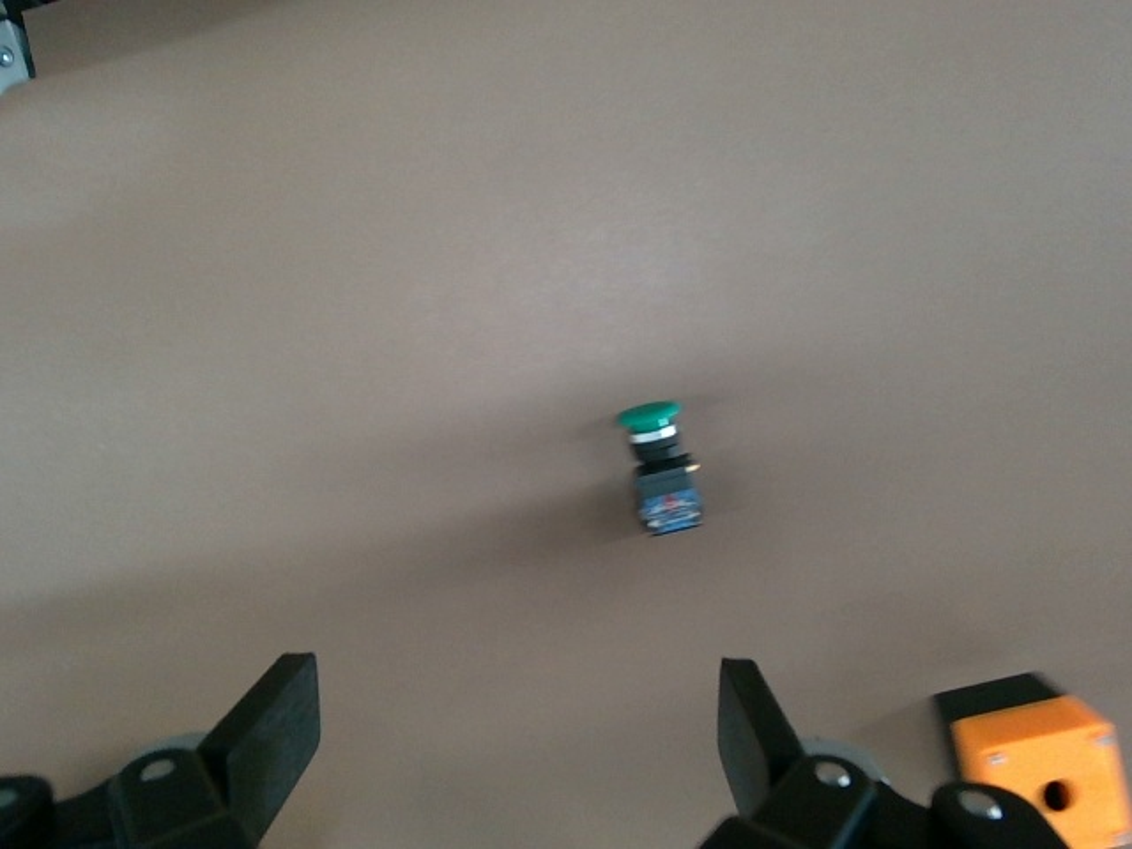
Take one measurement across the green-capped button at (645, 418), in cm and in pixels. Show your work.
True span: about 3.7 cm
Edge pixels: (621, 425), (679, 409)
Span in pixels = sqrt((679 - 621)^2 + (425 - 409)^2) = 60 px
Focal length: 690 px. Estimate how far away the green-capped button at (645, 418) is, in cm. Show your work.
Depth = focal length * true span / span in pixels = 690 * 3.7 / 60 = 42.5 cm
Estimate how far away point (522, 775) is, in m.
0.481
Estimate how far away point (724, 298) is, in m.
0.431
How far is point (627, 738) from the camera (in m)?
0.474
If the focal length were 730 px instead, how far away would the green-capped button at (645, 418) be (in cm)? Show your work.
Depth = focal length * true span / span in pixels = 730 * 3.7 / 60 = 45.0 cm
